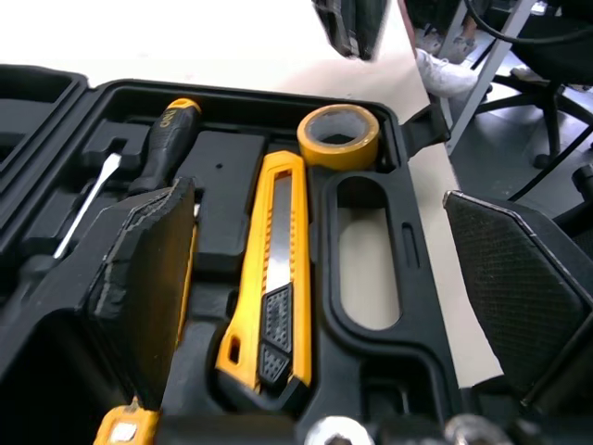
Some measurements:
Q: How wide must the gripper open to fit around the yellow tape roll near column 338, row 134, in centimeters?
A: 4.2
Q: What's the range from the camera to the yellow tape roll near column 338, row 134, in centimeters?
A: 20.8
